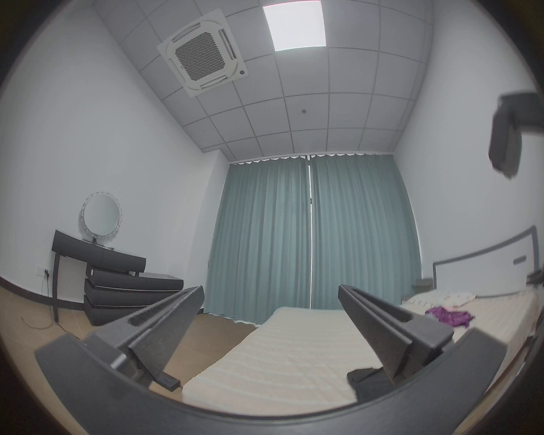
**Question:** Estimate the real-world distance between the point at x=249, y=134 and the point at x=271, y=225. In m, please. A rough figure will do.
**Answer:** About 1.59 m.

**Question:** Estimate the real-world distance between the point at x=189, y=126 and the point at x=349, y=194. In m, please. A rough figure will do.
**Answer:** About 2.92 m.

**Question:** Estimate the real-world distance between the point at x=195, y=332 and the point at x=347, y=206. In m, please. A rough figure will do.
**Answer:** About 2.61 m.

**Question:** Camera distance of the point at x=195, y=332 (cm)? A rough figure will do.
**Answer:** About 126 cm.

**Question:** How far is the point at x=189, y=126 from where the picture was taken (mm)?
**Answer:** About 2078 mm.

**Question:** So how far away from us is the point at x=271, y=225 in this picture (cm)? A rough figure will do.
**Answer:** About 228 cm.

